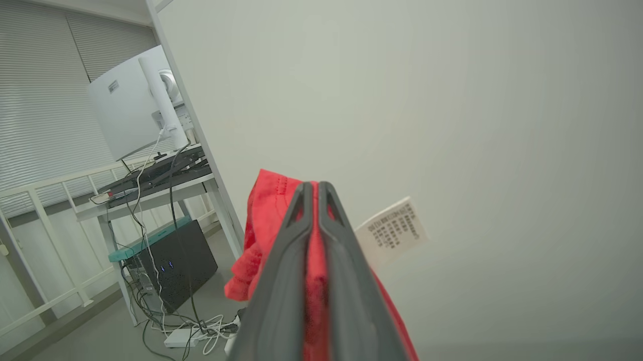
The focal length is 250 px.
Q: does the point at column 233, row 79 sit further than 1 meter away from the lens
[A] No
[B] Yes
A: [A] No
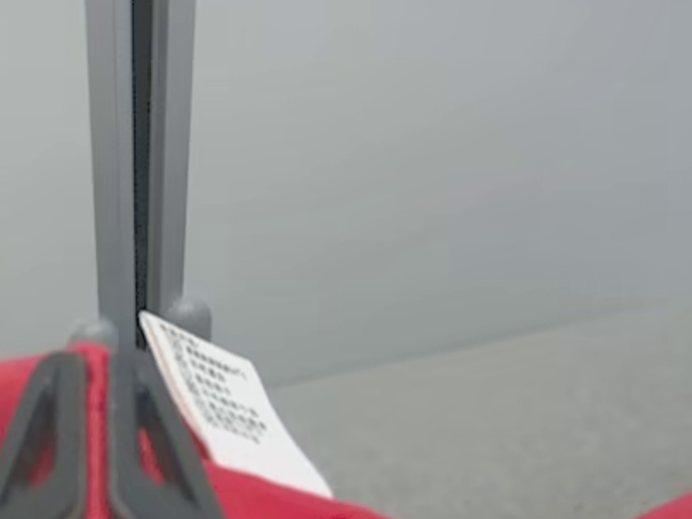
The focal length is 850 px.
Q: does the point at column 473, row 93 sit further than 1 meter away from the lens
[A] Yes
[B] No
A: [B] No
